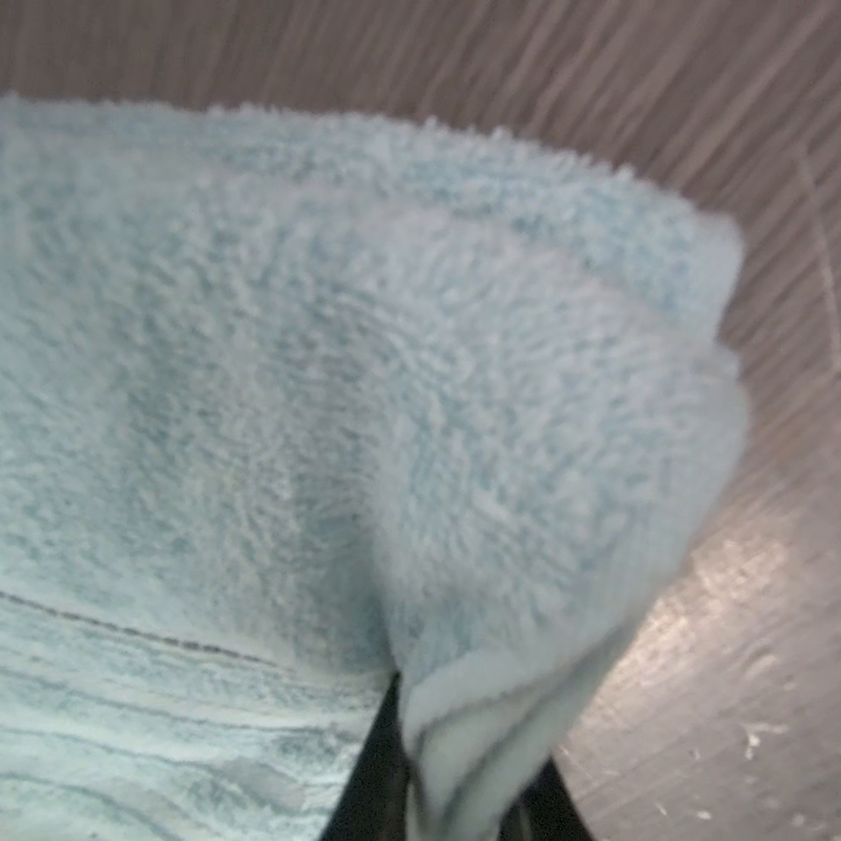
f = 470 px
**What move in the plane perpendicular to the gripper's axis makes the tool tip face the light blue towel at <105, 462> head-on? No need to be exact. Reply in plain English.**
In the wrist camera view, aligning the jaws with the light blue towel at <105, 462> takes a move of 6 cm to the left and 5 cm up.

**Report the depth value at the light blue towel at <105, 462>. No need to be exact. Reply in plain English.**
From the lens, the light blue towel at <105, 462> is about 8 cm away.

